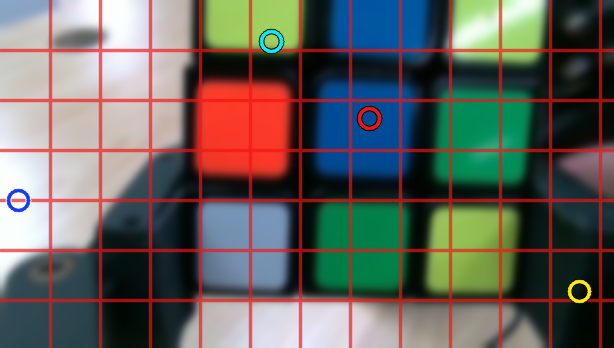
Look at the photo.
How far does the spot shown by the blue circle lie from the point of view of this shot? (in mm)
263
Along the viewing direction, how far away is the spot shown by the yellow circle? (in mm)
72
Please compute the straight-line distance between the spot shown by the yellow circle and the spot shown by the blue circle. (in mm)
277
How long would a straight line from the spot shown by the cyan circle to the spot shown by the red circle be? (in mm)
21
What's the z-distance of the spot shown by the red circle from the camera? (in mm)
82
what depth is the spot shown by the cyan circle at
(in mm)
81
